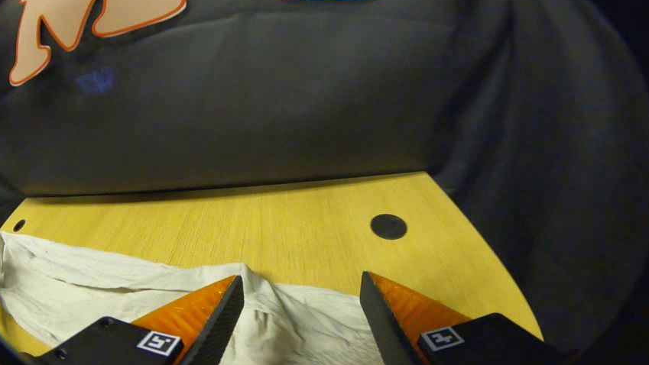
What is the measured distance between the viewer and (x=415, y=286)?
25.5 cm

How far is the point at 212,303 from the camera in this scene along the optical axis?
100 millimetres

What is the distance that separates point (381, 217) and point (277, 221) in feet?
0.508

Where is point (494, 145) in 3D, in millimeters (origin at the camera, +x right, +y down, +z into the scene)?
(357, -84, 414)

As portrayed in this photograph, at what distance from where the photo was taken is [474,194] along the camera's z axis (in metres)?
0.495

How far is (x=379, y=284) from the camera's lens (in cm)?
12.6

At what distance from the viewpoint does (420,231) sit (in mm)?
335

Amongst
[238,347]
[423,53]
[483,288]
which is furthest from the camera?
[423,53]

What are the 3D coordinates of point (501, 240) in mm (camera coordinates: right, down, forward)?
(443, 164, 473)

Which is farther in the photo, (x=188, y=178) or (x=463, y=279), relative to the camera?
(x=188, y=178)

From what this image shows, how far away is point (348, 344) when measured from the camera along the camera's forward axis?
0.171 metres

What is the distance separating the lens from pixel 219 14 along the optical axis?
20.5cm

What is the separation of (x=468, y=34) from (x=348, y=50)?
21.2cm

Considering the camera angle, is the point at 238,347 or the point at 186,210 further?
the point at 186,210

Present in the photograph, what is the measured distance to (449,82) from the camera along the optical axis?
13.04 inches

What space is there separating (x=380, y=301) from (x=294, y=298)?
0.141 metres

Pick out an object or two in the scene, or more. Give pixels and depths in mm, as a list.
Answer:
- trousers (300, 347): 168 mm

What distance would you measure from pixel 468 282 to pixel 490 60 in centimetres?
41.0
